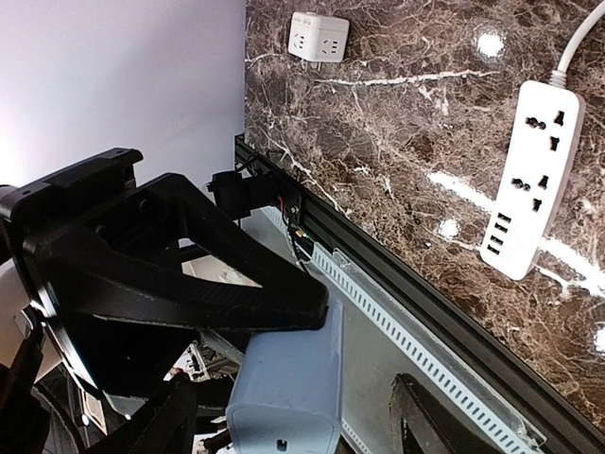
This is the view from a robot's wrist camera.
Of the surface at <340, 356> and the white power strip seen at <529, 180>, which has the smaller depth?
=> the surface at <340, 356>
How far off is the surface at <477, 220> from whoever took this picture?
=> 11.0 inches
Range to the surface at <395, 258>?
=> 15.7 inches
